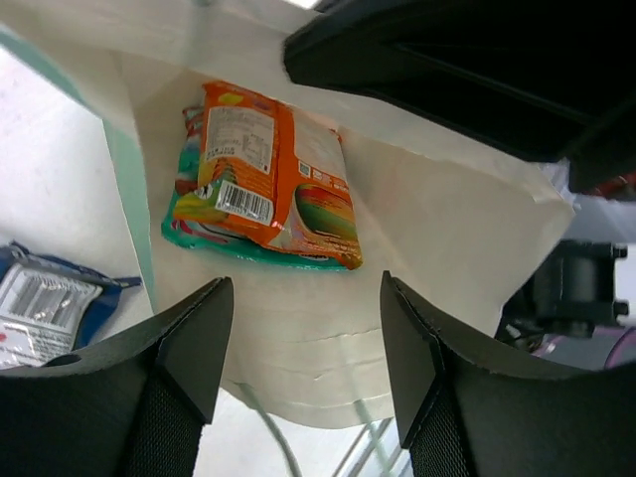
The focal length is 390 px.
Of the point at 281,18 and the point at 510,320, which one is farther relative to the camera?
the point at 510,320

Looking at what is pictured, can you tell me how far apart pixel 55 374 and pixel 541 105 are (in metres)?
0.109

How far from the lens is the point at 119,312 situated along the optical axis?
0.983 ft

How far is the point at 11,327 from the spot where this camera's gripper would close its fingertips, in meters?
0.198

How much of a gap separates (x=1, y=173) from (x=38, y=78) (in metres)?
0.081

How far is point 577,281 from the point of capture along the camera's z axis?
0.339 meters

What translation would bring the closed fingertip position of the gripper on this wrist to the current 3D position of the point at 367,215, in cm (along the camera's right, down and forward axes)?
(4.1, -4.5, 14.7)

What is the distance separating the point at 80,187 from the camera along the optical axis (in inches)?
11.85

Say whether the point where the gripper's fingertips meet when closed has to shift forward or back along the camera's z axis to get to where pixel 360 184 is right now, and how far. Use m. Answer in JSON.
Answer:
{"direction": "forward", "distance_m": 0.150}

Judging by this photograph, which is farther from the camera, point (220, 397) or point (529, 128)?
point (220, 397)

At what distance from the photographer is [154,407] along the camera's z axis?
3.24 inches

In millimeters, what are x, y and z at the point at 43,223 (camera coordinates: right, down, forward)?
(-211, -14, 287)

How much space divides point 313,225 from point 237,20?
0.162 meters

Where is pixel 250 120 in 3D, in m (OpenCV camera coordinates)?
(-0.048, -0.079, 0.252)

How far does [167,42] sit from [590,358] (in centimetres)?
64.0

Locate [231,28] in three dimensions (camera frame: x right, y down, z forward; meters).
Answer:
(-0.026, -0.058, 0.105)

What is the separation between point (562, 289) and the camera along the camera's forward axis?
0.345m

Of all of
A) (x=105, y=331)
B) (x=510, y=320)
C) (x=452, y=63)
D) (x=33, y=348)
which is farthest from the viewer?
(x=510, y=320)

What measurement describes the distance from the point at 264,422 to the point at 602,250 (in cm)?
33.3

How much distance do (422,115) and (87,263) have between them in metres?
0.287

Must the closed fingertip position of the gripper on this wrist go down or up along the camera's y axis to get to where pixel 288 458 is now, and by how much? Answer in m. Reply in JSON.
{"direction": "down", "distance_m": 0.169}

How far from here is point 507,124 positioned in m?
0.099

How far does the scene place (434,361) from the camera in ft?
0.248

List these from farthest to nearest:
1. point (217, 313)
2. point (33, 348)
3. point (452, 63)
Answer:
point (33, 348) > point (217, 313) > point (452, 63)

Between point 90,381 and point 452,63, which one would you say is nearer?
point 90,381

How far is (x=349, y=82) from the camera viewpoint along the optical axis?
108 millimetres

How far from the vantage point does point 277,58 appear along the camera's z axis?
113mm
